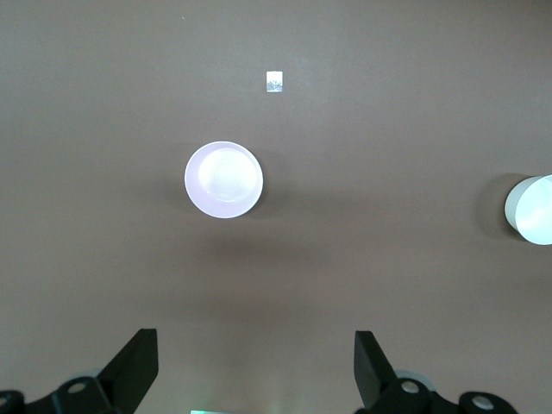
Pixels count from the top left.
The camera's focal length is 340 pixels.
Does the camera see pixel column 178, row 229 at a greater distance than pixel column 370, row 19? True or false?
true
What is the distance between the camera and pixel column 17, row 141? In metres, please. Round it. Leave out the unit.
0.53
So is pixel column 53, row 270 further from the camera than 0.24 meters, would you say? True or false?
true
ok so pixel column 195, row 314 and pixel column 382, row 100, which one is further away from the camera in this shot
pixel column 195, row 314
